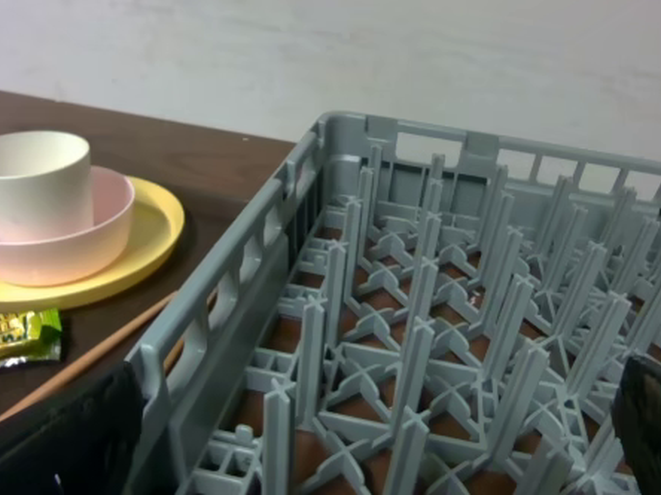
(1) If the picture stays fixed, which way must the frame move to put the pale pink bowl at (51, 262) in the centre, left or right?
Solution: left
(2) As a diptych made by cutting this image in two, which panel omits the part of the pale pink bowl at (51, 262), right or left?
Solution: right
